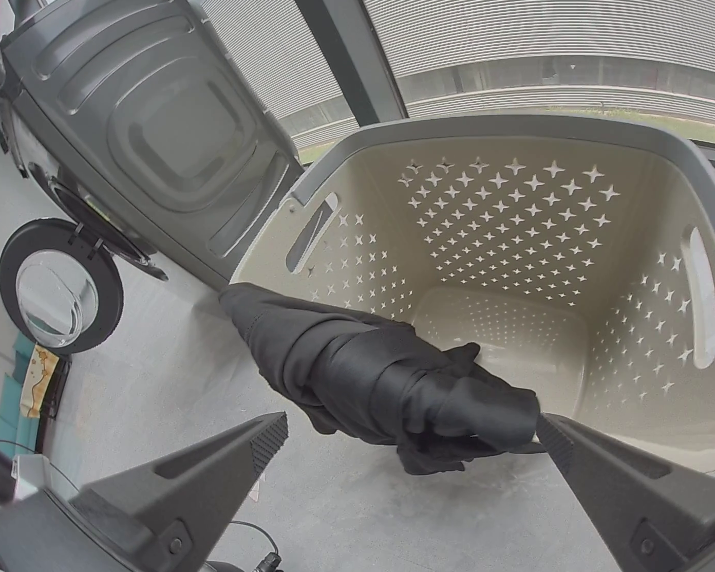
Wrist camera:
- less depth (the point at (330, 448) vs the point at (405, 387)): the point at (405, 387)
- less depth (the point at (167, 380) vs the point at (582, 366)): the point at (582, 366)
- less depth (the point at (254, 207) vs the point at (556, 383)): the point at (556, 383)
